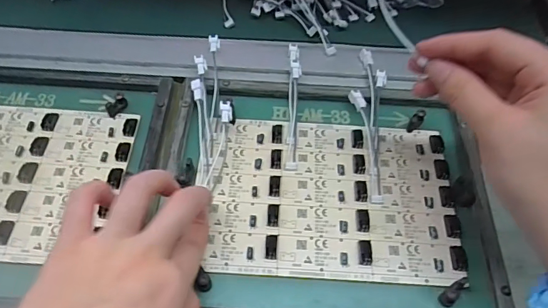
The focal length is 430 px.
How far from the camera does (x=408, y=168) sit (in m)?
0.342

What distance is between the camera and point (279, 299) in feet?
0.945

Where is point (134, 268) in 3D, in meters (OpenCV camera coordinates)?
(-0.071, 0.058, 0.221)

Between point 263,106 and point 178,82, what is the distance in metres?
0.077

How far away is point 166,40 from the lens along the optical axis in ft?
1.284

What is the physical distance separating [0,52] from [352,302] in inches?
14.22

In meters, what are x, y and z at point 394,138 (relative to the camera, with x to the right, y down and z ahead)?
(0.099, -0.013, 0.357)

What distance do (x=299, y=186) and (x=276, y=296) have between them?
0.271 ft

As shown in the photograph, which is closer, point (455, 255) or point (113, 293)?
point (113, 293)

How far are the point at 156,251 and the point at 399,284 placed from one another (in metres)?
0.165

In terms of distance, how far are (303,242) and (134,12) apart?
293 millimetres

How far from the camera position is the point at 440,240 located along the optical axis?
1.017 feet

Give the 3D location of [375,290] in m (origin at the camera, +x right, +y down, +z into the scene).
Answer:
(0.068, 0.092, 0.293)

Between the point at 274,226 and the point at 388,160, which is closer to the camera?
the point at 274,226

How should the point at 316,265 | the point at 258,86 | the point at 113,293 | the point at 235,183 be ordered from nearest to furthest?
the point at 113,293 < the point at 316,265 < the point at 235,183 < the point at 258,86

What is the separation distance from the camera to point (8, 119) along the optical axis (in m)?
0.353

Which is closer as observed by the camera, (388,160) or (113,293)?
(113,293)

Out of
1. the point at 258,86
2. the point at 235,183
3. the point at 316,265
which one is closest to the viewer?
the point at 316,265

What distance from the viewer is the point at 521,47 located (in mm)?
228

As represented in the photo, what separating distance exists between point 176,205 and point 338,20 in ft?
0.845

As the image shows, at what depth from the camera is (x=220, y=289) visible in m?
0.288

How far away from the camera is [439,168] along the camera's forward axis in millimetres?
341

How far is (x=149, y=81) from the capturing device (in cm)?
37.0
